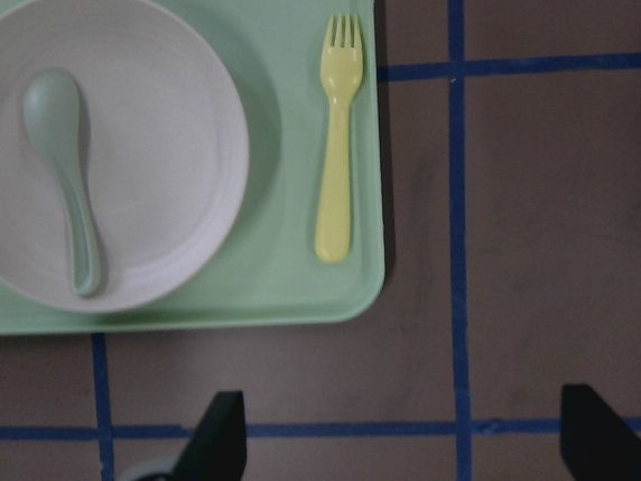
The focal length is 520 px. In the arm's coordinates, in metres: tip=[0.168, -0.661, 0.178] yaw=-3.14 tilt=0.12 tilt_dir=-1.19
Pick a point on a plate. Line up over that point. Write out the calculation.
Plate: at (157, 145)
Where the gripper would land: (394, 304)
Offset right in the image: about -0.151 m
Offset up in the image: about 0.106 m
Image right, in the arm's axes = (cos(yaw), sin(yaw)) = (cos(-3.14), sin(-3.14)) = (-1.000, -0.002)
Image up, in the arm's axes = (-sin(yaw), cos(yaw)) = (0.002, -1.000)
Move = offset right * image right + offset up * image up = -0.151 * (-1.000, -0.002) + 0.106 * (0.002, -1.000) = (0.151, -0.106) m
New position = tip + move = (0.168, -0.661) + (0.151, -0.106) = (0.319, -0.767) m
Length of the move = sqrt(0.151^2 + (-0.106)^2) = 0.184 m
Lined up before moving (within 0.02 m)? 0.184 >= 0.02, so no
